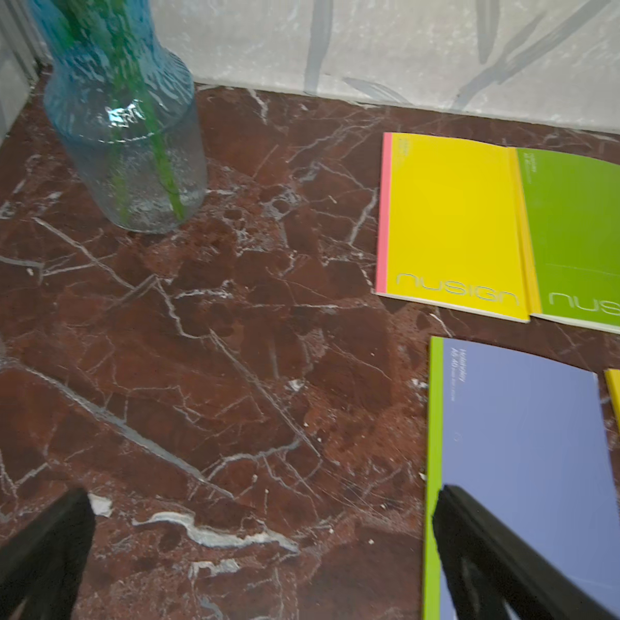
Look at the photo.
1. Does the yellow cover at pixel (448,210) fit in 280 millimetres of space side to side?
yep
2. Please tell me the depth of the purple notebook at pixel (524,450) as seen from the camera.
29.1 centimetres
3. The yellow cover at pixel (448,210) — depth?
38.3 centimetres
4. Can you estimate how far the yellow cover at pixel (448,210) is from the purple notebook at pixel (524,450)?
23.3 centimetres
